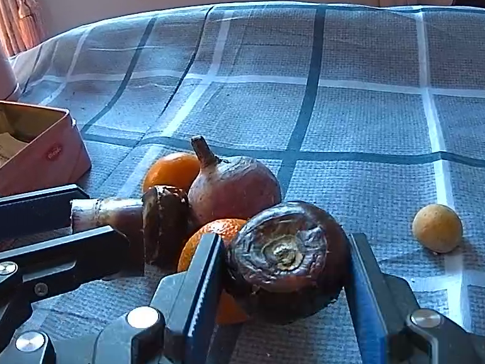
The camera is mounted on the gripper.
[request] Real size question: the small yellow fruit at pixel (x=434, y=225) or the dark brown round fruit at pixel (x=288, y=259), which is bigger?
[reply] The dark brown round fruit.
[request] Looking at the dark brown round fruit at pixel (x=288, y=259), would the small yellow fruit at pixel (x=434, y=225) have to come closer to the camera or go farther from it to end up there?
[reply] Closer.
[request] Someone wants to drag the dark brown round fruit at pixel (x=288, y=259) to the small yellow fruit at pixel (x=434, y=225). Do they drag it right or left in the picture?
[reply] Right.
